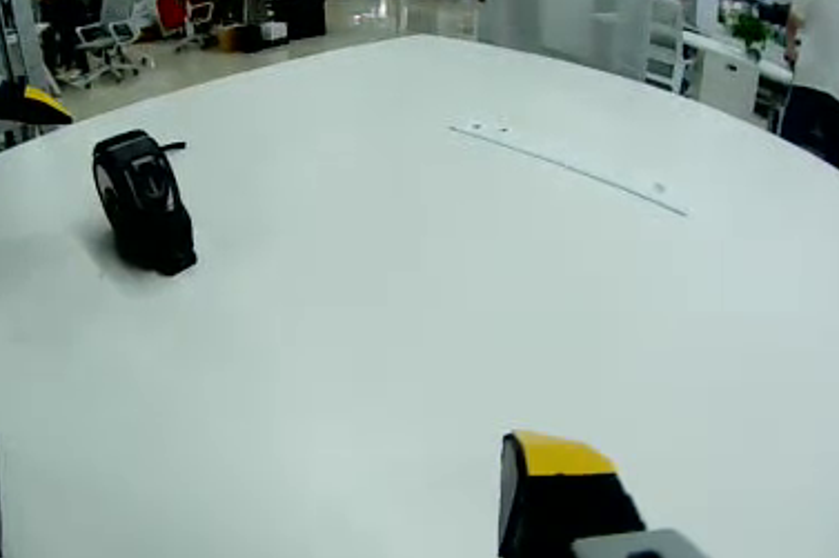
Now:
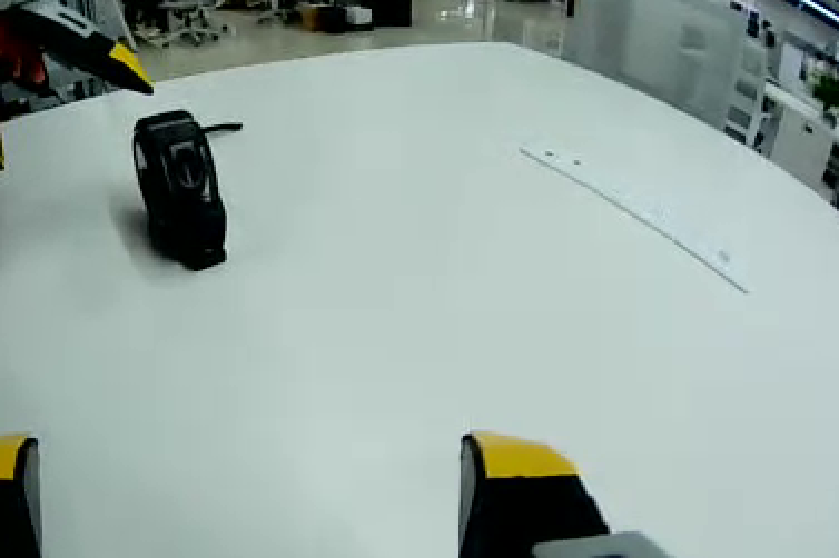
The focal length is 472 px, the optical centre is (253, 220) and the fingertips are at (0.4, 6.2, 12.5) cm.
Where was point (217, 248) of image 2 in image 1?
[188, 252]
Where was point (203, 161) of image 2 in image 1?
[165, 172]
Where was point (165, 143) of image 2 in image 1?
[127, 160]
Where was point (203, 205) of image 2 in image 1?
[168, 214]
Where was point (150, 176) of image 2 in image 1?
[114, 194]
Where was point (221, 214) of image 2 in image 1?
[187, 220]
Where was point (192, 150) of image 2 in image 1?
[153, 163]
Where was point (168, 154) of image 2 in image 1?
[131, 169]
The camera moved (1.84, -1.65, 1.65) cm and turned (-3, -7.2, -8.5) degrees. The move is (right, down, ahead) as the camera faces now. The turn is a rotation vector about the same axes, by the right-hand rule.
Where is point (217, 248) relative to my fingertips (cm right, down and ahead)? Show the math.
Match in image 1: (188, 252)
Lens distortion: small
With the camera's turn undone = (188, 252) rotated by (3, 7.2, 8.5) degrees = (245, 222)
Shift in x = 245 - 217 = 28 px
Pixels from centre = 245 - 253 = -8 px
Depth = (focal length * move right - pixels from centre * move ahead) / shift = (472 * 1.84 - (-8) * 1.65) / 28 = (868.48 - (-13.2)) / 28 = 881.68 / 28 = 31.5 cm
Right of the camera = (x - centre x) * depth / focal length = (217 - 253) * 31.5 / 472 = -2.4 cm
Down from the camera = (y - centre y) * depth / focal length = (248 - 220) * 31.5 / 472 = 1.9 cm
Offset = (right, down, depth) - fingertips = (-2.4, 1.9, 31.5) - (0.4, 6.2, 12.5) = (-2.8, -4.3, 19.0) cm
If I closed now, would that point be between the fingertips? no
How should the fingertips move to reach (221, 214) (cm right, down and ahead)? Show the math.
Match in image 1: (187, 220)
Lens distortion: small
With the camera's turn undone = (187, 220) rotated by (3, 7.2, 8.5) degrees = (249, 190)
Shift in x = 249 - 221 = 28 px
Pixels from centre = 249 - 253 = -4 px
Depth = (focal length * move right - pixels from centre * move ahead) / shift = (472 * 1.84 - (-4) * 1.65) / 28 = (868.48 - (-6.6)) / 28 = 875.08 / 28 = 31.3 cm
Right of the camera = (x - centre x) * depth / focal length = (221 - 253) * 31.3 / 472 = -2.1 cm
Down from the camera = (y - centre y) * depth / focal length = (214 - 220) * 31.3 / 472 = -0.4 cm
Offset = (right, down, depth) - fingertips = (-2.1, -0.4, 31.3) - (0.4, 6.2, 12.5) = (-2.5, -6.6, 18.8) cm
If I closed now, would that point be between the fingertips? no
